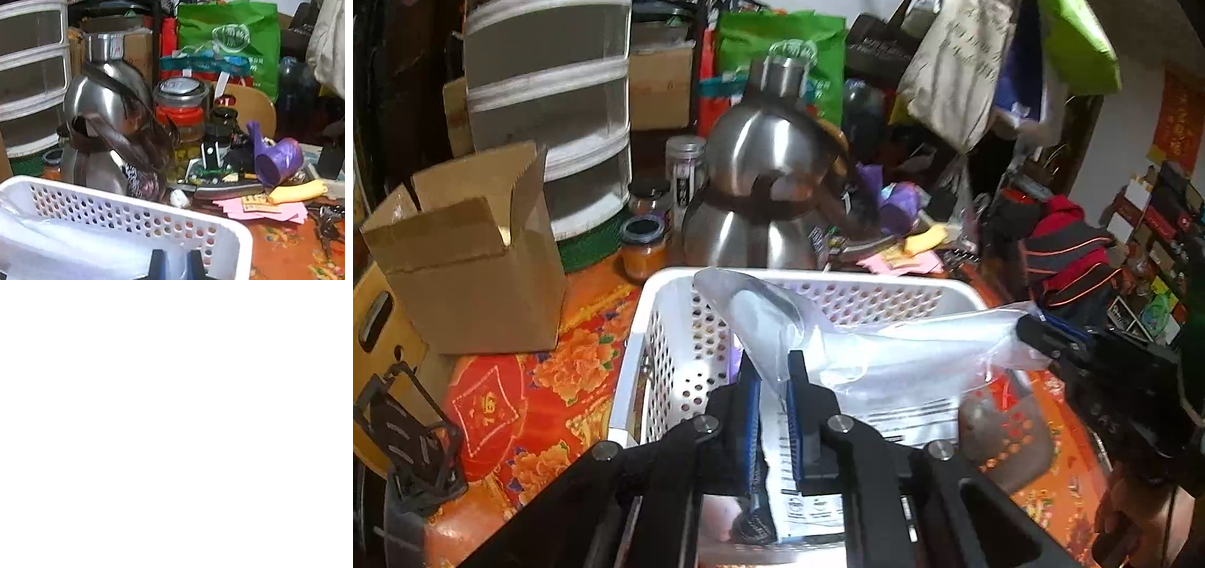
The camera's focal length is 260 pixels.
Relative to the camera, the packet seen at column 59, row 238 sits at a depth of 14.1 cm.
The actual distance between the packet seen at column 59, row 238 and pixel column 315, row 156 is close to 59.0 cm.
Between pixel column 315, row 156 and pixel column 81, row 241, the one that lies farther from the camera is pixel column 315, row 156.
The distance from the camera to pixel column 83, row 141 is 31.3 cm.
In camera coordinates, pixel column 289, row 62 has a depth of 88.7 cm.
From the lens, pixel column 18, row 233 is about 14.4 cm away.
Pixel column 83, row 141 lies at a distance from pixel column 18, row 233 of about 18.0 cm.
